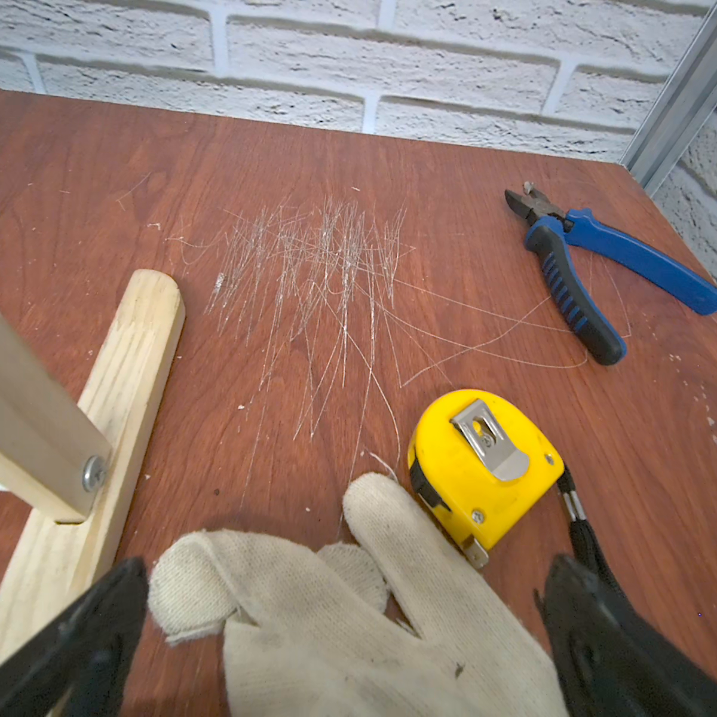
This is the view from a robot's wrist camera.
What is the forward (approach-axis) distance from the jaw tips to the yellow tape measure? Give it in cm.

approximately 6.7 cm

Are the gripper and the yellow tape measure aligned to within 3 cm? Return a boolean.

false

